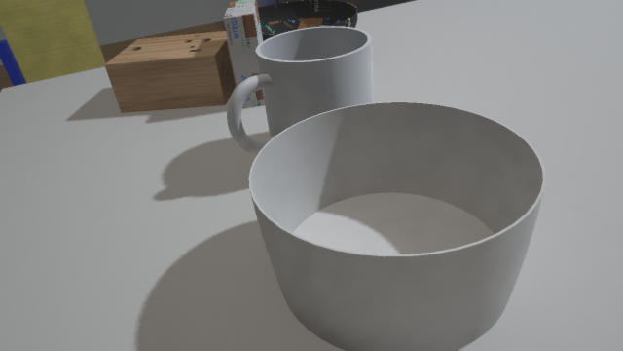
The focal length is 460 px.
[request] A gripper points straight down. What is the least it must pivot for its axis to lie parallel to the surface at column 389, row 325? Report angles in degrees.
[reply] 6
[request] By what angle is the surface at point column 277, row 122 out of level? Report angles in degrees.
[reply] 90
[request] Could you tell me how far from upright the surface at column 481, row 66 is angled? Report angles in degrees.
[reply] 90
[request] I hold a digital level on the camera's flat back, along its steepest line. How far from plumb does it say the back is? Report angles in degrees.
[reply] 32
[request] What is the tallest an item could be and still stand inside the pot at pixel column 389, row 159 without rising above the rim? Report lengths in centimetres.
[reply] 6.2
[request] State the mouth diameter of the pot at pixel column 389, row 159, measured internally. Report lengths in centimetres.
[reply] 13.3
